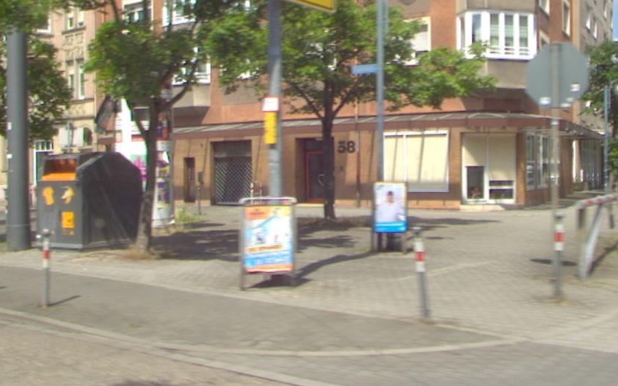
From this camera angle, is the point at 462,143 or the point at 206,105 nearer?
the point at 462,143

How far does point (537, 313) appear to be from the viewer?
797 centimetres

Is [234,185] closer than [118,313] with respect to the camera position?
No

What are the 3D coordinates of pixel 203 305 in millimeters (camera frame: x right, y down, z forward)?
(-1252, 1289, 8692)

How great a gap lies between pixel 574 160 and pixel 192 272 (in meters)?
40.0

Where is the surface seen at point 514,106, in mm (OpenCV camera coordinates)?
(7695, -3087, 26934)

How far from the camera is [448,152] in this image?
89.7ft

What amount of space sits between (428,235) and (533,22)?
43.7ft

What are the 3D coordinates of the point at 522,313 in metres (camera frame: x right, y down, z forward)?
(2.37, 1.28, 8.04)

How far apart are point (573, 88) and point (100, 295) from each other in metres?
6.89

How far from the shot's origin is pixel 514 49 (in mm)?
26294

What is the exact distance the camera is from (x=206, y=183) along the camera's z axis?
3337cm

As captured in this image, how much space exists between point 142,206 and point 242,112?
696 inches

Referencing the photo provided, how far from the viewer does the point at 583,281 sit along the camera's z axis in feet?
32.4

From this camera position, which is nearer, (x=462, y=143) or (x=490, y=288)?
(x=490, y=288)

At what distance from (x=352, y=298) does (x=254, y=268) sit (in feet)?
4.71

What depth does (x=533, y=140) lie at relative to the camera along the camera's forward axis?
29.7 meters

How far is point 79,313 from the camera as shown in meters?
8.35

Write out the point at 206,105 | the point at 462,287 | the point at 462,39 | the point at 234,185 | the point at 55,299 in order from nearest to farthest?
the point at 55,299, the point at 462,287, the point at 462,39, the point at 206,105, the point at 234,185

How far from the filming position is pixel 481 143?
90.7 ft

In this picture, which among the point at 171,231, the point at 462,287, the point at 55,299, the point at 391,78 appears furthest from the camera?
the point at 171,231

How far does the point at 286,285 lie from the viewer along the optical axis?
32.5 ft

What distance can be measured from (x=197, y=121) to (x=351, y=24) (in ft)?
62.2
